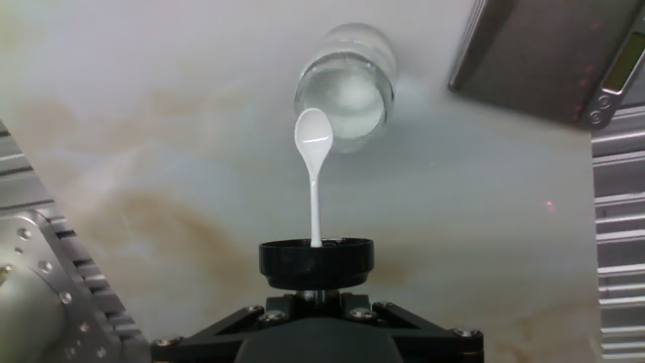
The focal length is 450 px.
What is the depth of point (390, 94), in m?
0.281
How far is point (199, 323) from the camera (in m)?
0.537
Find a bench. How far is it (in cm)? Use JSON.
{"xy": [181, 131], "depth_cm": 41.5}
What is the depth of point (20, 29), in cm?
38.9
